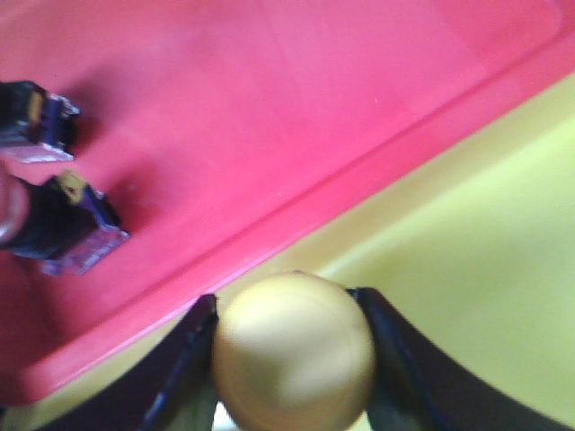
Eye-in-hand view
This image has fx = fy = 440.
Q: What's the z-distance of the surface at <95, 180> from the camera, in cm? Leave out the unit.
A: 23.4
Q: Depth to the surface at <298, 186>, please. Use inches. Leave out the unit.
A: 8.3
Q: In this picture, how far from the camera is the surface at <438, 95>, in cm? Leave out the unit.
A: 20.7
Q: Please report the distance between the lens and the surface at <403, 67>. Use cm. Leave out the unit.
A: 21.4
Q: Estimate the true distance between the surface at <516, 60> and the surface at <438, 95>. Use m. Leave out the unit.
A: 0.037
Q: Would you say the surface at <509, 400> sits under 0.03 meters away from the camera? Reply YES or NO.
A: NO
